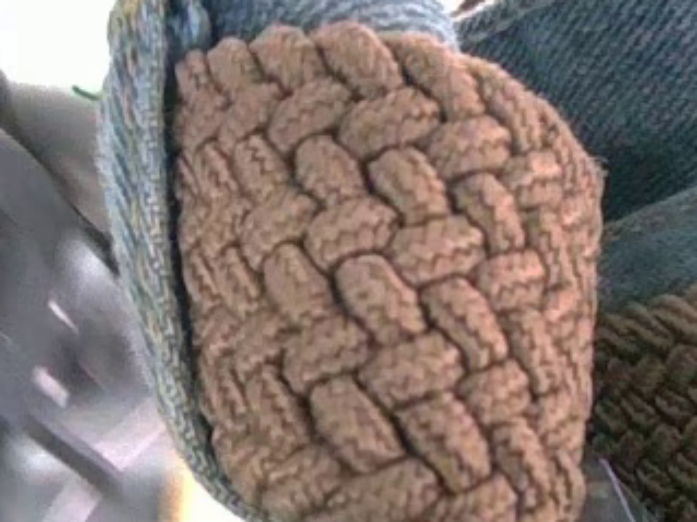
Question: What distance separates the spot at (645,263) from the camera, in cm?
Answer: ~9.3 centimeters

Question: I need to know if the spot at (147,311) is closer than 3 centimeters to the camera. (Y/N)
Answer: N

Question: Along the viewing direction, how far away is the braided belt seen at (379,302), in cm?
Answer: ~5.8 centimeters

